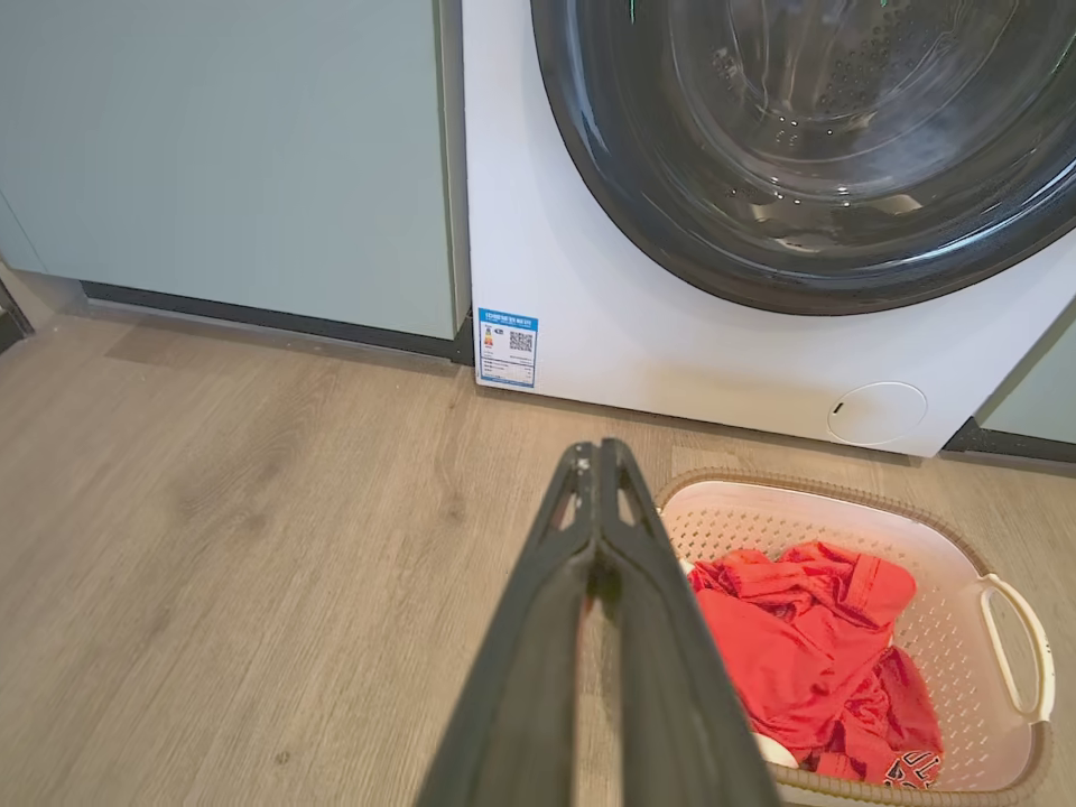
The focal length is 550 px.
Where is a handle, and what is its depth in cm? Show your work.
Position in the image: (1041, 707)
Edges: (998, 578), (1046, 720)
Apparent span = √((1046 − 998)² + (720 − 578)²) = 150 px
Physical span ≈ 10.2 cm
Depth = focal length × physical span / apparent span = 550 × 10.2 / 150 = 37.4 cm
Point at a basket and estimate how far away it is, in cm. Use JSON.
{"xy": [727, 508], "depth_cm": 51.3}
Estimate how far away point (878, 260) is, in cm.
48.9
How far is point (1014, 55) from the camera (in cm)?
40.5
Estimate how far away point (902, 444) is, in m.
0.706
